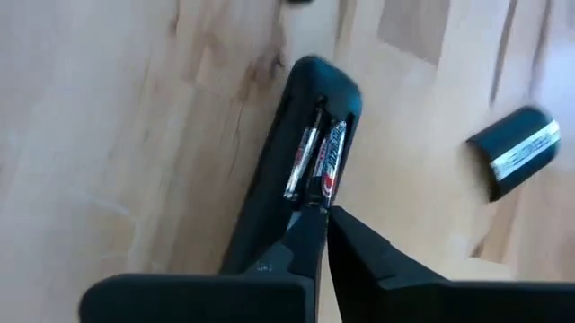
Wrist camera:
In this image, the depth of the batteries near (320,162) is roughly 11.3 cm.
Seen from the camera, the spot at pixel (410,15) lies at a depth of 16.1 cm.
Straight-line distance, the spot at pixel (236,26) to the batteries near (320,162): 7.3 cm.
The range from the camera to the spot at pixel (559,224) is 19.5 cm.
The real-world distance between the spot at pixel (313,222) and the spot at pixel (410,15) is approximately 13.9 cm.
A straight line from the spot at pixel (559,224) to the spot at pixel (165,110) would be 25.4 cm long.
